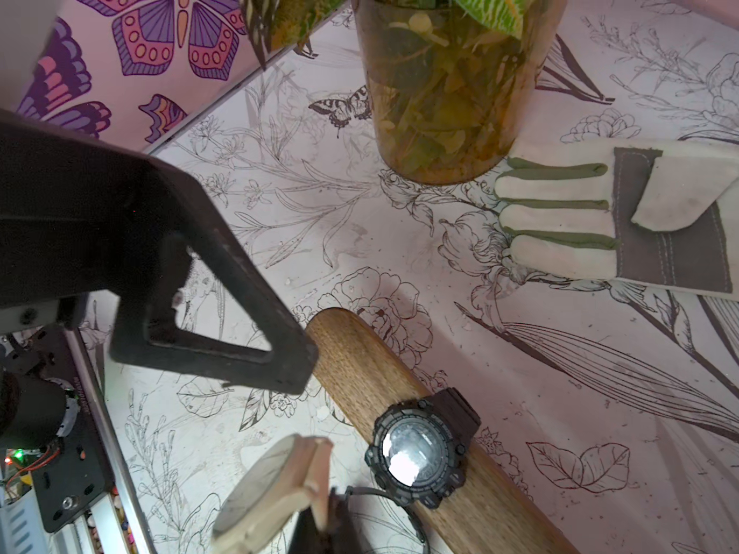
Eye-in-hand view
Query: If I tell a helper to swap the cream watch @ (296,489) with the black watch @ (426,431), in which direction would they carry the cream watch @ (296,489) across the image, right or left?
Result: Right.
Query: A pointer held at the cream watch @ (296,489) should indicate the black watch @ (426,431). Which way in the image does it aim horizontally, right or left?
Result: Right.
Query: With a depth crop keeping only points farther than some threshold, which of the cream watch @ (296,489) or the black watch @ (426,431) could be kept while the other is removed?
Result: The black watch.
